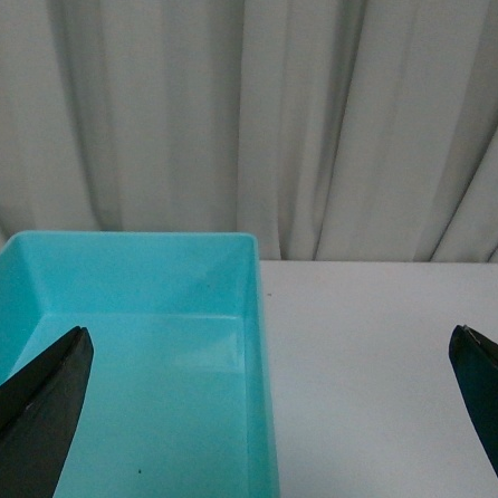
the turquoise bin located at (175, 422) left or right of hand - Left
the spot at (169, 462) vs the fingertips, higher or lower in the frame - Lower
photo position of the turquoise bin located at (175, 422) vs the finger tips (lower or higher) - Lower
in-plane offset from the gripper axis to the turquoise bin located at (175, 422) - 4.9 centimeters to the left, 25.0 centimeters down
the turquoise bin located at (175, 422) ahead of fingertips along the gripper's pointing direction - 16.5 centimeters
